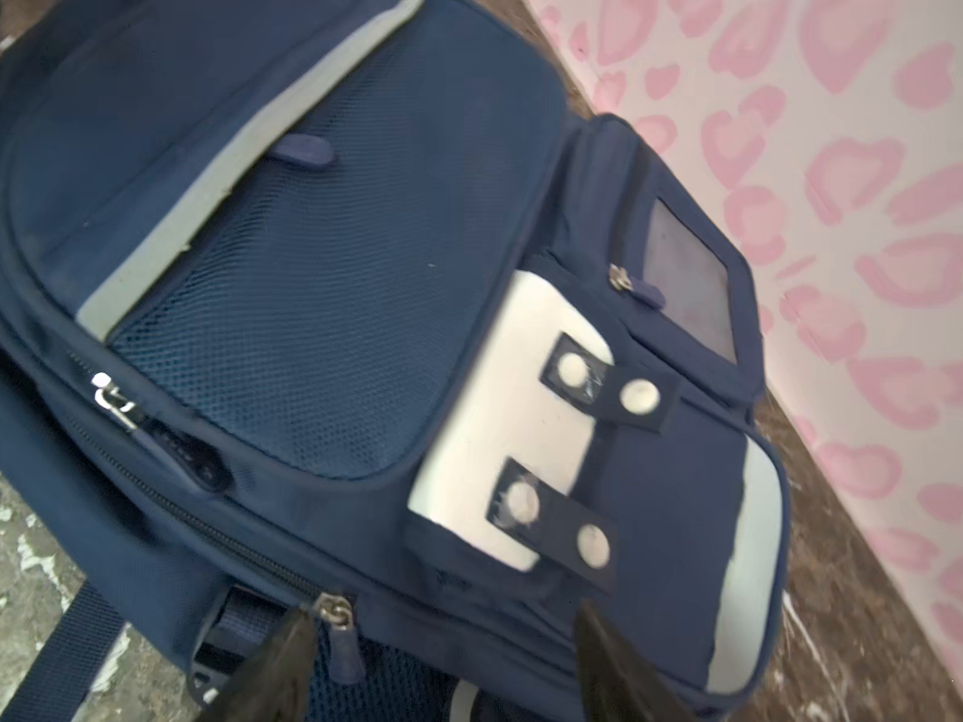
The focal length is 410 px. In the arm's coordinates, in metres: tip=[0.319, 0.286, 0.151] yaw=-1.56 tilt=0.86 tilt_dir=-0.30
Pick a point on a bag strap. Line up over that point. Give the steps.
Bag strap: pixel (49, 696)
Going straight down, the gripper lands at: (387, 567)
Gap right in the picture ≈ -0.119 m
Gap up in the picture ≈ -0.049 m
Picture right, in the arm's axes = (cos(yaw), sin(yaw)) = (cos(-1.56), sin(-1.56)) = (0.011, -1.000)
Picture up, in the arm's axes = (-sin(yaw), cos(yaw)) = (1.000, 0.011)
Move = gap right × picture right + gap up × picture up = -0.119 × (0.011, -1.000) + (-0.049) × (1.000, 0.011) = (-0.050, 0.118) m
Goal = tip + move = (0.319, 0.286) + (-0.050, 0.118) = (0.269, 0.404) m
Distance to move = √((-0.050)² + 0.118²) = 0.128 m
Already lined up (within 0.02 m)? 0.128 ≥ 0.02, so no
